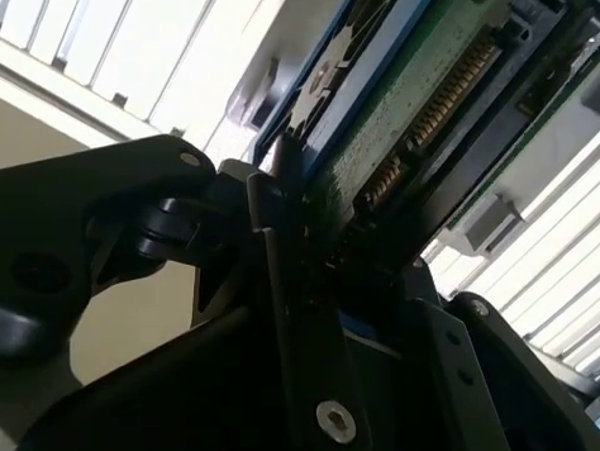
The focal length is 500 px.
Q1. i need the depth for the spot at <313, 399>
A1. 7.0 cm

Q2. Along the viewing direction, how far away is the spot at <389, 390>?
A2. 8.9 cm

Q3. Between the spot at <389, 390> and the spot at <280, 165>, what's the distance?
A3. 7.1 cm

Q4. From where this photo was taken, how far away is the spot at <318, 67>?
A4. 17.9 cm

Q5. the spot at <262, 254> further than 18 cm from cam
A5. Nope

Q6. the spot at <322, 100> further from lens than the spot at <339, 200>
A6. Yep

